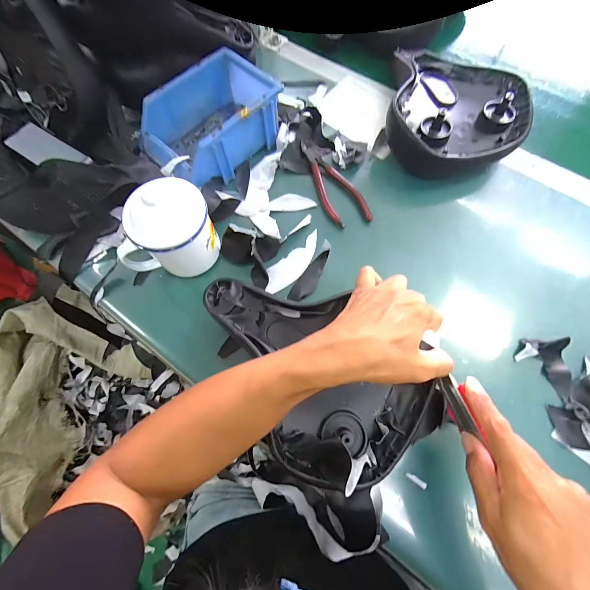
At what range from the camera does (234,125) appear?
365mm

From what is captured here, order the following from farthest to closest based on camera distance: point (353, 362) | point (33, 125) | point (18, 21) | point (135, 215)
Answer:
point (33, 125) > point (18, 21) > point (135, 215) > point (353, 362)

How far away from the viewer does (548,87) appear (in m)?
0.489

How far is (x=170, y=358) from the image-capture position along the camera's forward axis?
34.2 centimetres

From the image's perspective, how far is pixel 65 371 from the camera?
724mm

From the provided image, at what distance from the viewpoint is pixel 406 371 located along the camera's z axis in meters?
0.206

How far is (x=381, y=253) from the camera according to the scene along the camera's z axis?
39.2 centimetres

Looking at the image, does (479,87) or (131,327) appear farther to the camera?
(479,87)

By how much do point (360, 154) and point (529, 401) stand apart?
0.373 meters

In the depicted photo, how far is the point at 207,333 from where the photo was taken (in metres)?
0.343

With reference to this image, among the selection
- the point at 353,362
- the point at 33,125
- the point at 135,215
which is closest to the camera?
the point at 353,362

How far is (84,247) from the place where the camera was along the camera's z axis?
1.243 feet

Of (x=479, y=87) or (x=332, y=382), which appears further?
(x=479, y=87)

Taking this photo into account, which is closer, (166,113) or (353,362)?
(353,362)

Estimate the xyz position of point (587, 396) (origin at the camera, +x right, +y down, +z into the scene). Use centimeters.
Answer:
(31.0, 10.8, 30.7)

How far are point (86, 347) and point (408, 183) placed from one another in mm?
749

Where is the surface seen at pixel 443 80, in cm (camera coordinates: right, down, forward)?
(21.4, -31.1, 41.9)

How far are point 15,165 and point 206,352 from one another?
0.358 metres

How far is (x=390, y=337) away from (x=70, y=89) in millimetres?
472

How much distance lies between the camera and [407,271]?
38.8 cm

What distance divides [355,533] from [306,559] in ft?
0.355

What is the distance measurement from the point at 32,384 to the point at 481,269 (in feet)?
3.063

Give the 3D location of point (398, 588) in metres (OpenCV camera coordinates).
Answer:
(0.121, 0.344, 0.340)
